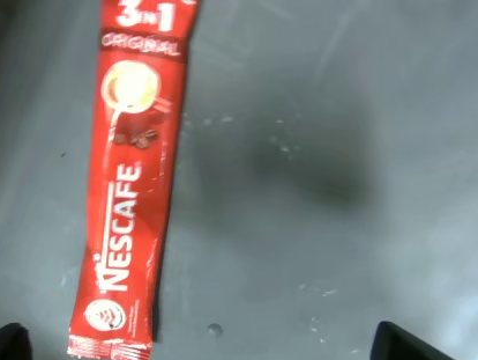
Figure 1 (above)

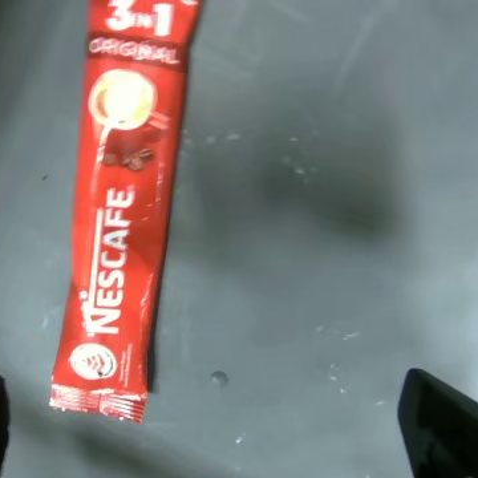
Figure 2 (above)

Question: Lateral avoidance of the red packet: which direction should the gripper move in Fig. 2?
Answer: right

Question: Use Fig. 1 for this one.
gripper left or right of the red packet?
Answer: right

